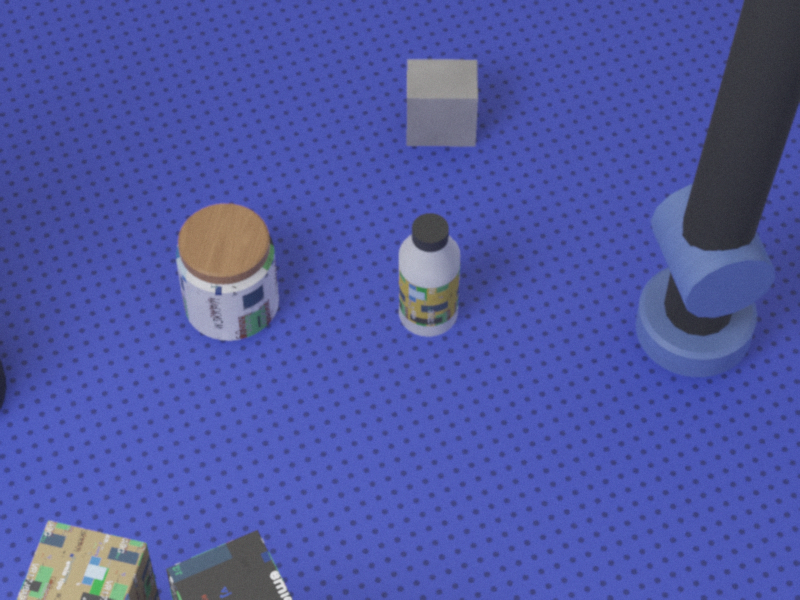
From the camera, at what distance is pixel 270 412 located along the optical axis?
156.5 centimetres

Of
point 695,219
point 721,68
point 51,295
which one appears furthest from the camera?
point 721,68

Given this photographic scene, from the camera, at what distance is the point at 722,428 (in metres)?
1.56

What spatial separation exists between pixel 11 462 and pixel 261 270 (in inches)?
10.01

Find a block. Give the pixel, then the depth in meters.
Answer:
[441,102], 1.673 meters

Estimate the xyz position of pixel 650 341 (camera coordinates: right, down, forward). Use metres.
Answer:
(0.207, 0.034, 1.576)

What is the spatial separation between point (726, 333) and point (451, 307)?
228 millimetres

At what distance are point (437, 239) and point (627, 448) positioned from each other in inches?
9.10

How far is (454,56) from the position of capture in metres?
1.78

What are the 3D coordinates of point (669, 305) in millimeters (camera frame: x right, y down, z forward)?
(221, 5, 1563)

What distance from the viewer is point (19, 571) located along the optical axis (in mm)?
1483

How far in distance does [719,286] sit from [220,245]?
1.312ft

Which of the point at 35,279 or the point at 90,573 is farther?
the point at 35,279

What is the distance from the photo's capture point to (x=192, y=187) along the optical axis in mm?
1697

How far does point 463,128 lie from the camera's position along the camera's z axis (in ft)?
5.58

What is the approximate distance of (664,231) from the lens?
151.0cm

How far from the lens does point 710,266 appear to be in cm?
146.7

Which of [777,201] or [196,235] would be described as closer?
[196,235]
